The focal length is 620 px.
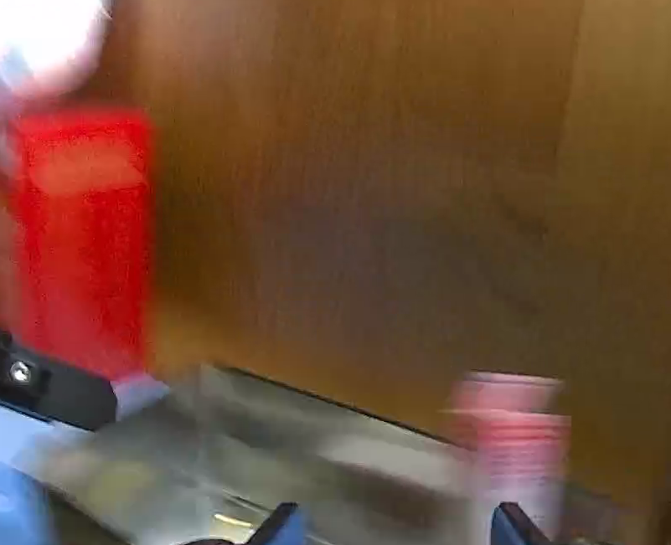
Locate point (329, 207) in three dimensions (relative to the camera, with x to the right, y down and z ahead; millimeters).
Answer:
(-4, -37, 352)

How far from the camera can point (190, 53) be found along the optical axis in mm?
401

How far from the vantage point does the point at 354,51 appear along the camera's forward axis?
1.077 ft

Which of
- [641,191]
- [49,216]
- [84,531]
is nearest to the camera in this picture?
[84,531]

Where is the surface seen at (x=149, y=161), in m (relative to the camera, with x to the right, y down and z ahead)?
(-0.131, -0.081, 0.423)

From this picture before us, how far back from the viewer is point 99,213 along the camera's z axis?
0.391 m

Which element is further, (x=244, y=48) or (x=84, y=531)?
(x=244, y=48)

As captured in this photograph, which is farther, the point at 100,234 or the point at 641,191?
the point at 100,234

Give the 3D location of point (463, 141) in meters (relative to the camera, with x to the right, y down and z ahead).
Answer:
(0.061, -0.065, 0.298)

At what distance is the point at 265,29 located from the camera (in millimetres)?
363

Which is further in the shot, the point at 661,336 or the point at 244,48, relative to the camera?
the point at 244,48

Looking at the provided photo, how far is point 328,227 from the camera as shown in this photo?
1.162 ft

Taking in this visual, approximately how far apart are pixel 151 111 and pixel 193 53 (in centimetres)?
5.5

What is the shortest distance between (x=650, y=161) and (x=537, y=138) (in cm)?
5.4

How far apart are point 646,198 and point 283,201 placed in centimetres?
20.6

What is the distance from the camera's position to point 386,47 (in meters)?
0.316

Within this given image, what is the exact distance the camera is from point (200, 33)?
394mm

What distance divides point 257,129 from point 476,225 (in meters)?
0.153

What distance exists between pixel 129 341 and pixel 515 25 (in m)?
0.323

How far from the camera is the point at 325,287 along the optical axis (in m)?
0.360

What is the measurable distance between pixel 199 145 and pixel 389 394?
206 millimetres

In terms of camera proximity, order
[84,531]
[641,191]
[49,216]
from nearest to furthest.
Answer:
[84,531] → [641,191] → [49,216]

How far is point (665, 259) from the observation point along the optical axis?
9.74 inches
